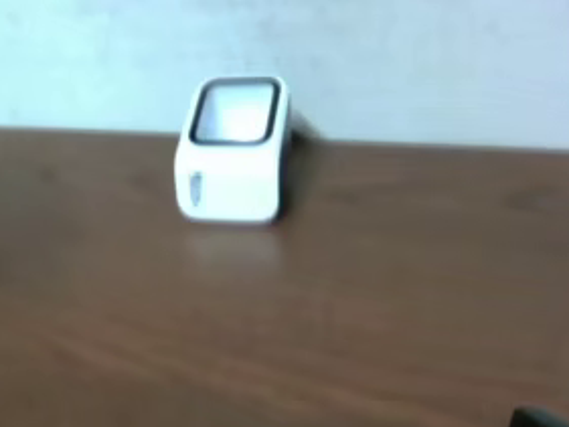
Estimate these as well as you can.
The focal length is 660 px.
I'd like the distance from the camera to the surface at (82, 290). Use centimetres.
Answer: 49.4 centimetres
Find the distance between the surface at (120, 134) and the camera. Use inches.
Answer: 28.6 inches
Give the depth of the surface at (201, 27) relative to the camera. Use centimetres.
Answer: 63.9 centimetres
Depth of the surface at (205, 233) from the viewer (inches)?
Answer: 21.7 inches
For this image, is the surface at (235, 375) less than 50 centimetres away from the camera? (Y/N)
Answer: Y
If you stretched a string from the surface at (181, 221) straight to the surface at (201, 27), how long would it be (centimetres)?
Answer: 19.9 centimetres
